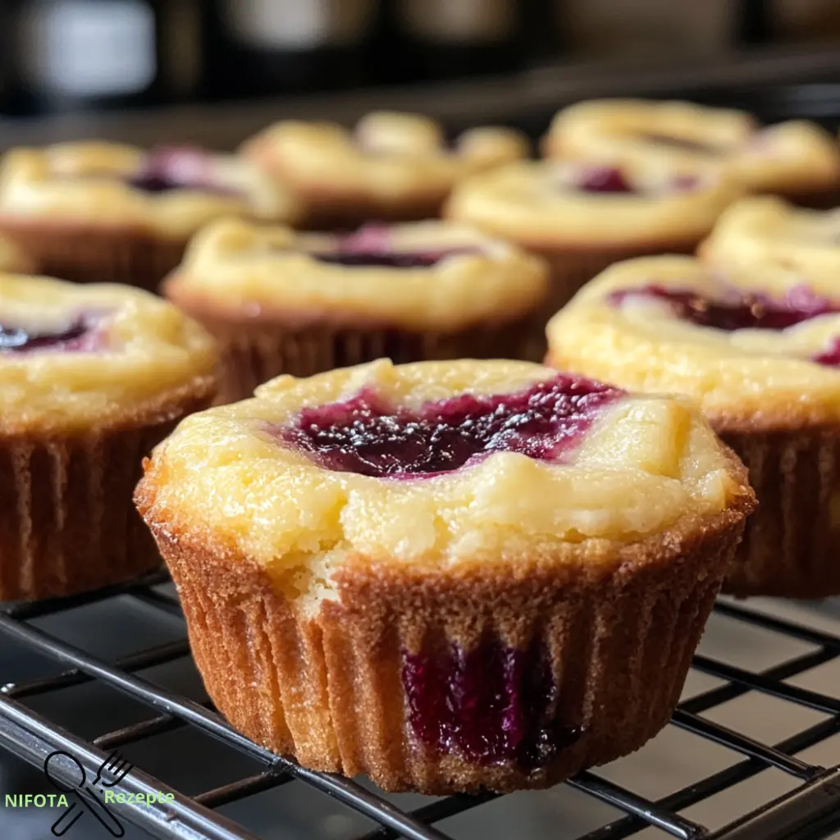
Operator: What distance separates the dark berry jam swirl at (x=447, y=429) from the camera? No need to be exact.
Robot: about 25 cm
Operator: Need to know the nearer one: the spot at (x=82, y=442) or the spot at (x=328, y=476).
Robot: the spot at (x=328, y=476)
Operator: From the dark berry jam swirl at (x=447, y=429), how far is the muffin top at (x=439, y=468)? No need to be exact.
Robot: about 1 cm
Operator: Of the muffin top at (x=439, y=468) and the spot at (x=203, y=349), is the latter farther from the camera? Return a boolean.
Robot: true
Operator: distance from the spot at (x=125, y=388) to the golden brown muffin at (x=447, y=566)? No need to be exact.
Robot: about 8 cm
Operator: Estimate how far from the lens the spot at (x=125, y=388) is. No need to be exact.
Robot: about 29 cm
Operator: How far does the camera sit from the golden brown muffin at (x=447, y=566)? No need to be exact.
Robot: about 23 cm
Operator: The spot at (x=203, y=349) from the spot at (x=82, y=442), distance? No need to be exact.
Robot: about 3 cm
